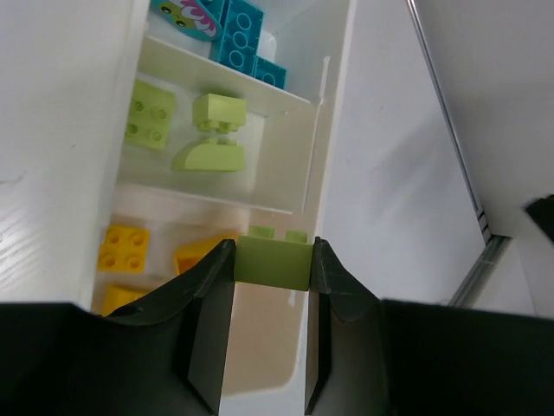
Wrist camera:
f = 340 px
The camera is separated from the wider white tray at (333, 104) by 24.3 cm.
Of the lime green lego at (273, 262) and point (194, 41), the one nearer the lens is the lime green lego at (273, 262).
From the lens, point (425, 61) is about 44.8 cm away.
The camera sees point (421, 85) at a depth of 44.7 cm.
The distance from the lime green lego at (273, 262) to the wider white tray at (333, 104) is 16.4 cm.
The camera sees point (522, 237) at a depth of 59.8 cm.
